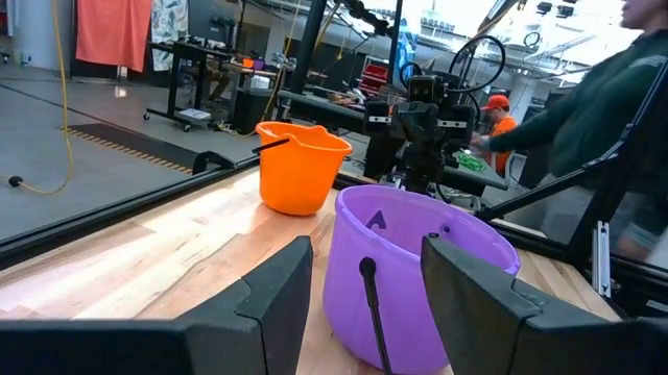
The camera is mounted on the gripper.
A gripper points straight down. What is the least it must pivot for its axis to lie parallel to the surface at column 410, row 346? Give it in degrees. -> about 7 deg
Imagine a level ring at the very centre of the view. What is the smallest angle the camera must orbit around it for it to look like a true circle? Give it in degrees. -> about 71 deg
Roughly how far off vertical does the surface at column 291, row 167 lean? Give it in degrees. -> about 13 deg
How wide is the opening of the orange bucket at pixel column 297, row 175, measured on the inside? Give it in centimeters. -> about 15.5 centimetres
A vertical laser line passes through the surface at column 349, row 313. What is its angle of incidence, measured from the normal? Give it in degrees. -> about 83 deg
